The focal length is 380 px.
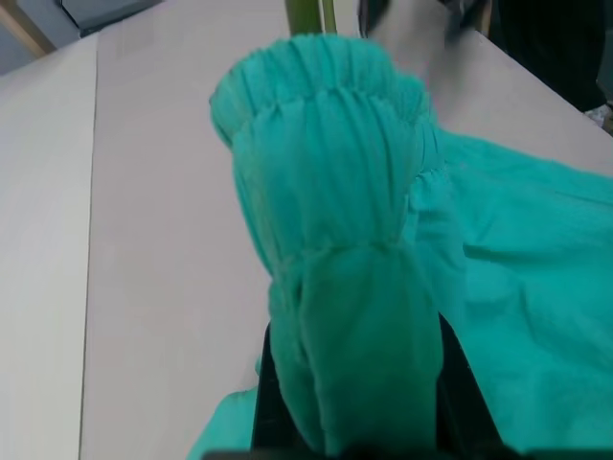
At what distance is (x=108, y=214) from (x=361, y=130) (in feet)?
1.042

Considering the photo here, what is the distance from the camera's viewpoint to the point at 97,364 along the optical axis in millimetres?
243

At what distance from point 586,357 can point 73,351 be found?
0.290m

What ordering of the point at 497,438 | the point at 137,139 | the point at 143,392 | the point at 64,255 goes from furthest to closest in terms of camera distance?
the point at 137,139 → the point at 64,255 → the point at 143,392 → the point at 497,438

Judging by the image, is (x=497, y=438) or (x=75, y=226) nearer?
(x=497, y=438)

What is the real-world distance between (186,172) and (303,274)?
0.284m

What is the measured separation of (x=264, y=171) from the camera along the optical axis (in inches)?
2.48

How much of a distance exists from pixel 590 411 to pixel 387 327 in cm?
12.0

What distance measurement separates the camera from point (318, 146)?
62 millimetres

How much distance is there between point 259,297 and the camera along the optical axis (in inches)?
9.28

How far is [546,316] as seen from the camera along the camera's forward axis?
145mm

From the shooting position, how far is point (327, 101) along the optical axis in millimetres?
63

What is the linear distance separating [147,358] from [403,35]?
0.338 metres

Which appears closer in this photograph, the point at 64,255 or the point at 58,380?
the point at 58,380

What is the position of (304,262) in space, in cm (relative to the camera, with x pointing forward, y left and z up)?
(6.5, 0.0, -0.5)

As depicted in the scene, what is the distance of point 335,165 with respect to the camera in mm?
63

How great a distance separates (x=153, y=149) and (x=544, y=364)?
1.130 ft

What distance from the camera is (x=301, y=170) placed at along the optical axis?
0.204 feet

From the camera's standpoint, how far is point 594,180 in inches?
7.37

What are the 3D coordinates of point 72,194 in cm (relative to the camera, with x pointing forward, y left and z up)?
(35.6, 22.1, 3.6)

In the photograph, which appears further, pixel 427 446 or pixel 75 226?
pixel 75 226

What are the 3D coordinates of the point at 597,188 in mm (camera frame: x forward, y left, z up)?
(182, -144, 21)

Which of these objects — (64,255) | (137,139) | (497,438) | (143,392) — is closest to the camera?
(497,438)
